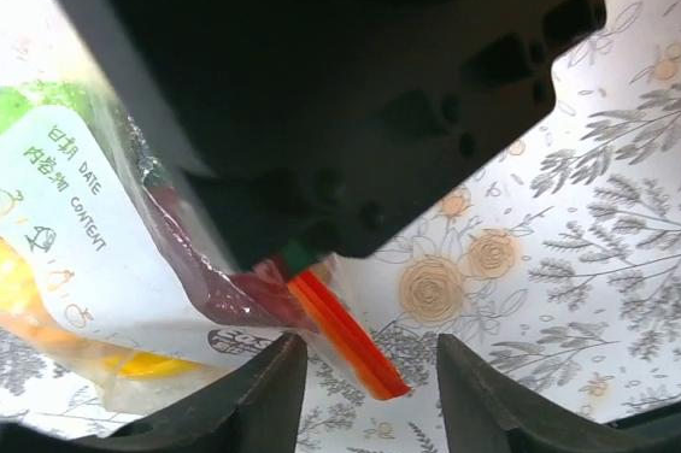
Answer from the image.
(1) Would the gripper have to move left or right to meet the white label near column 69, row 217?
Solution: Left
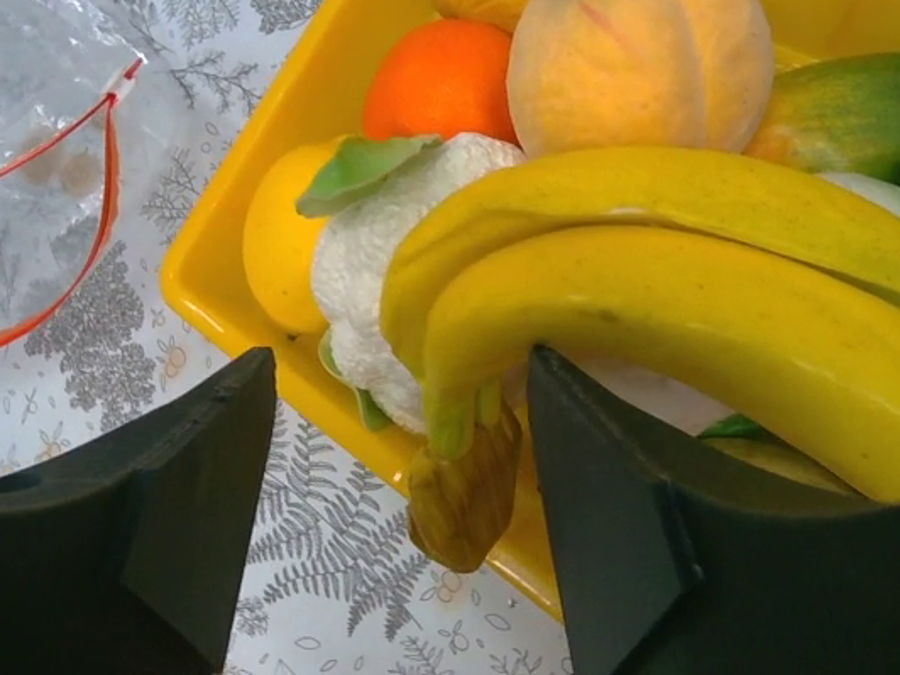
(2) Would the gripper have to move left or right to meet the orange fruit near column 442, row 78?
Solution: Right
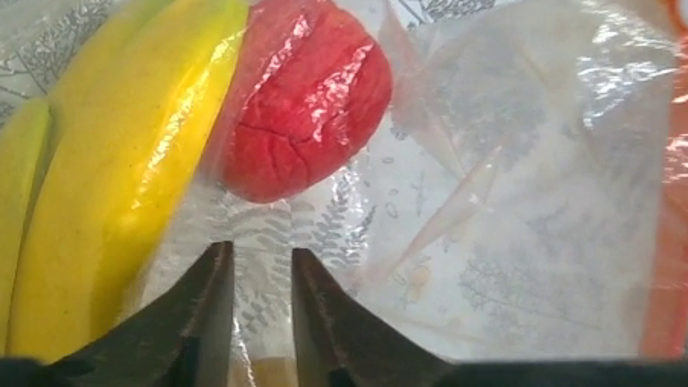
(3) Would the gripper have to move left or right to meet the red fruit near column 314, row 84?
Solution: Right
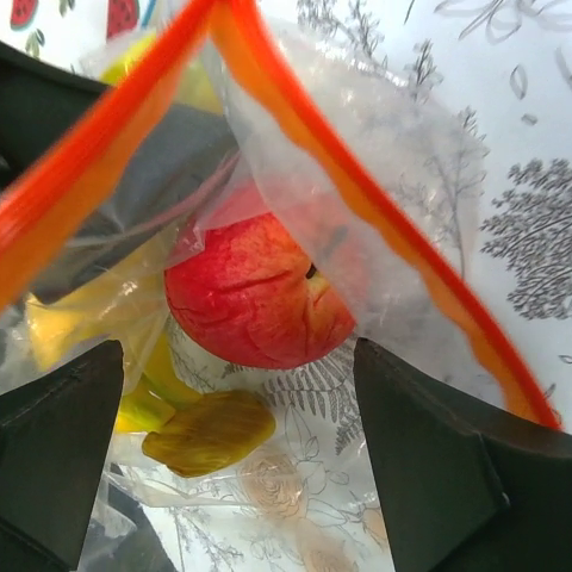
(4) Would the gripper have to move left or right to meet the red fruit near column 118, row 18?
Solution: Left
